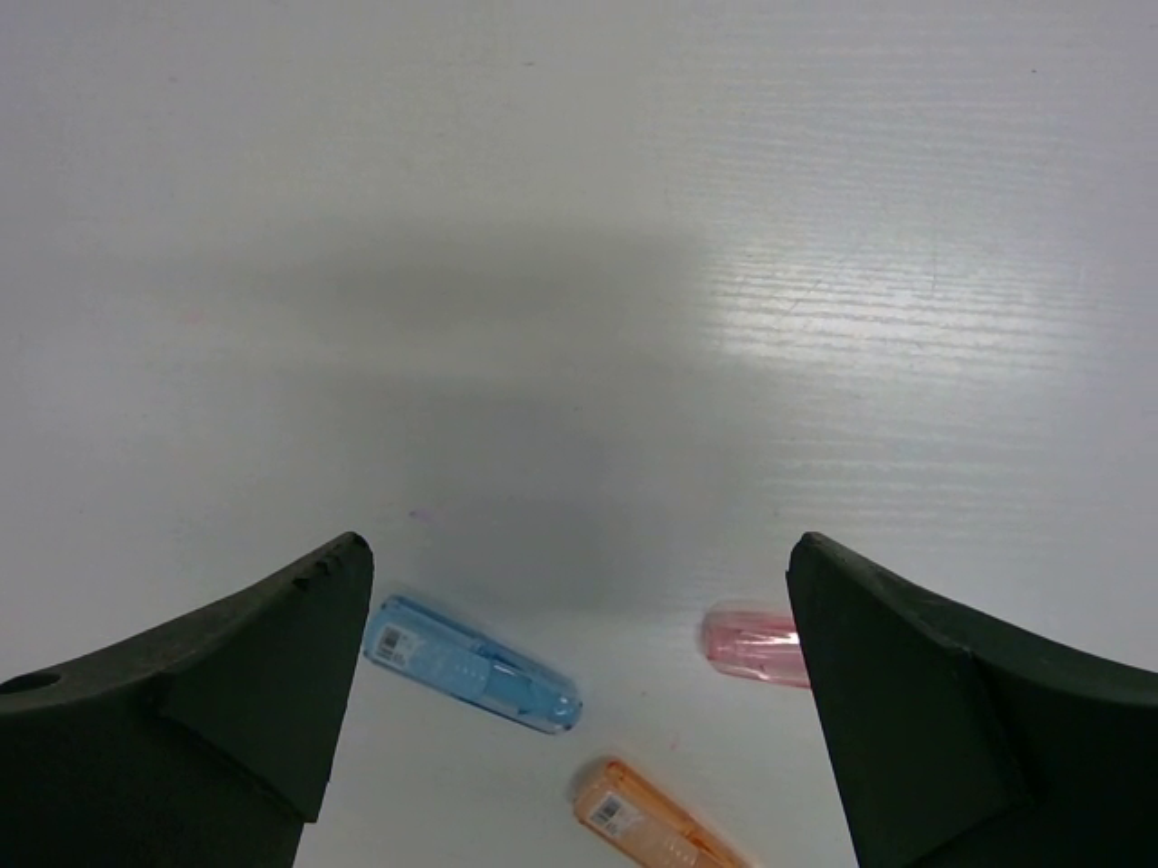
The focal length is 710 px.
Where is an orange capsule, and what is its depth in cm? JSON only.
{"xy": [621, 805], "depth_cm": 25.9}
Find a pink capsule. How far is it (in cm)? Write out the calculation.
Location: (749, 642)
Opposite edges: (752, 677), (764, 609)
Size in the image = sqrt((764 - 752)^2 + (677 - 609)^2) = 69 px
Actual size ≈ 2.5 cm
Depth = focal length * actual size / size in the image = 710 * 2.5 / 69 = 25.7 cm
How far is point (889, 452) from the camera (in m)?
0.237
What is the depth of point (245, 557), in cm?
27.0
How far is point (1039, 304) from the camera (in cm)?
22.3
